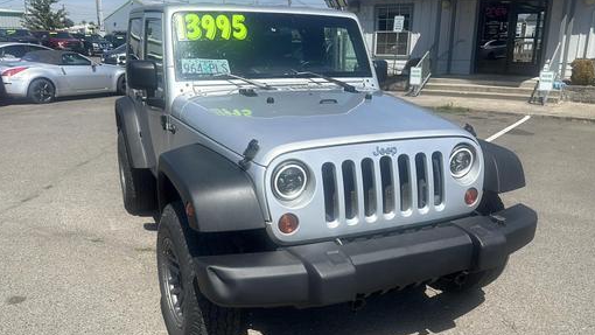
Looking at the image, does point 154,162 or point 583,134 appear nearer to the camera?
point 154,162

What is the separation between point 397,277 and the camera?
8.20ft

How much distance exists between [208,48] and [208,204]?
1.70 meters

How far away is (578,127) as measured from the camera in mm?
10739

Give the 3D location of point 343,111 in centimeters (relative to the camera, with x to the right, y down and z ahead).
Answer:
(27, -33, 317)

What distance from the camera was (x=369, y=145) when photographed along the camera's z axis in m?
2.62

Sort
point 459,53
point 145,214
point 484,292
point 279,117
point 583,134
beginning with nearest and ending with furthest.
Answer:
point 279,117, point 484,292, point 145,214, point 583,134, point 459,53

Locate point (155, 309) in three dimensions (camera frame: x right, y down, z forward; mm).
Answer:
(-904, 909, 3417)

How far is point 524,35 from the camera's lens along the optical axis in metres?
15.3

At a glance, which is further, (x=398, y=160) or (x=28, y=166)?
(x=28, y=166)

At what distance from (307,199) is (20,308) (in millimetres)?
2178

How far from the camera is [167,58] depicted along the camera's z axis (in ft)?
12.1

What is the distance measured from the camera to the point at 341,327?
10.7 ft

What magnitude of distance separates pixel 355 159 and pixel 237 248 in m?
0.73

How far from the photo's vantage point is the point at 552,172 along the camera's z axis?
7.00 m

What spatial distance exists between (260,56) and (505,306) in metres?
2.40

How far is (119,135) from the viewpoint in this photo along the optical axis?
17.3ft

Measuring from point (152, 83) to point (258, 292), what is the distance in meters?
1.84

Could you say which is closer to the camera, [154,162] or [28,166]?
[154,162]

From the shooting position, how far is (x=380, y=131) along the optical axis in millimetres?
2724

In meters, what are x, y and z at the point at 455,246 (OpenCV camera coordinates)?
(0.78, 0.39, 2.62)

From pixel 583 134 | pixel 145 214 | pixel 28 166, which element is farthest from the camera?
pixel 583 134

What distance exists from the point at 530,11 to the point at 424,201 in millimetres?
14475
